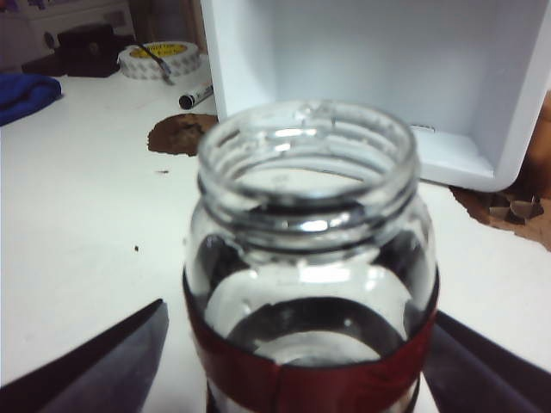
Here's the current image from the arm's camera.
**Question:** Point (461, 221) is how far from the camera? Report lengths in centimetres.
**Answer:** 26.5 centimetres

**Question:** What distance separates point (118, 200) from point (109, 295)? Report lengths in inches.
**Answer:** 4.0 inches

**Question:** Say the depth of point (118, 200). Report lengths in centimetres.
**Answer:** 30.2 centimetres

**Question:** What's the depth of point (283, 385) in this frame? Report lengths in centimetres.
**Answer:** 7.3 centimetres

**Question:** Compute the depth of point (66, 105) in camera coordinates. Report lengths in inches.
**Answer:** 19.4 inches

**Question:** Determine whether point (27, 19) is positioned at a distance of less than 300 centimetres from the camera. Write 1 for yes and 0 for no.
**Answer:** 1

